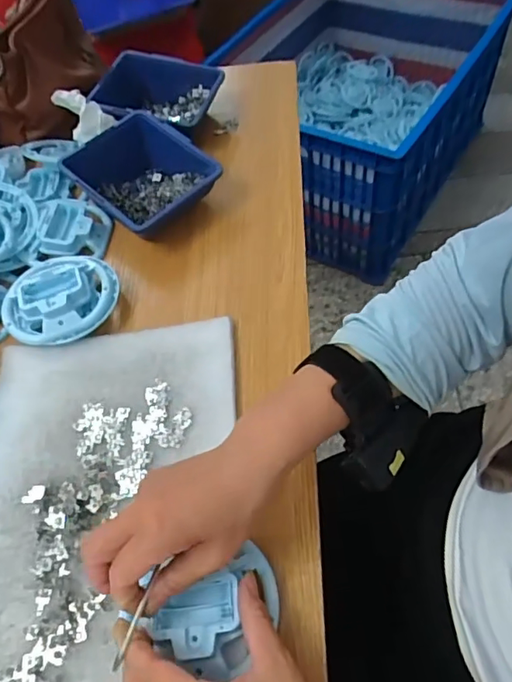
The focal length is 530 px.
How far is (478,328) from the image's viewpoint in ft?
1.189

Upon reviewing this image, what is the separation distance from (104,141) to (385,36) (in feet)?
4.290

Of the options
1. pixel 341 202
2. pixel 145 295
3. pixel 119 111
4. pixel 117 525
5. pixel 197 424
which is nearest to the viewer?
pixel 117 525

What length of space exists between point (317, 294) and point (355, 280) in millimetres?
109

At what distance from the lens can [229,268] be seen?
530 millimetres

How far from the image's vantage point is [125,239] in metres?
0.571

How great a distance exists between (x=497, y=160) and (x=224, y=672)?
1.628 m

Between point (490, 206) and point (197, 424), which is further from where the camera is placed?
point (490, 206)

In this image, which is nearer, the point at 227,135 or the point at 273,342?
the point at 273,342

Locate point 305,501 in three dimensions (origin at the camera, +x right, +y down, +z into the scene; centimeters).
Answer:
(3.6, 11.9, 38.9)

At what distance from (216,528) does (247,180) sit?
42.7cm

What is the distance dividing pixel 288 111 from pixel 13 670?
0.665 meters

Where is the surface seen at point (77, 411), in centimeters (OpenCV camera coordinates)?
(-15.1, 6.0, 44.7)

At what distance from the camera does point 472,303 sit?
1.155ft

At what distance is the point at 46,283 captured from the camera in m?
0.497

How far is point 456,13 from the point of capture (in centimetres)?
146.1

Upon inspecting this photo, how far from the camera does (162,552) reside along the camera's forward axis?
294mm

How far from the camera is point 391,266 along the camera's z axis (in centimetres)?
140.8

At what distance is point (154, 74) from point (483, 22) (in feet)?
3.955

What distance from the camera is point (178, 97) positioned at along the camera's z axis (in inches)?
26.60

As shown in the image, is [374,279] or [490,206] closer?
[374,279]

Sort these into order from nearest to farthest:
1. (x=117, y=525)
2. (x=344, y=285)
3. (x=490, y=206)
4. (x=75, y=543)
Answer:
(x=117, y=525), (x=75, y=543), (x=344, y=285), (x=490, y=206)

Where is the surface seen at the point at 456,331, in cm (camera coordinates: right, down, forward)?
(13.7, -0.7, 36.1)
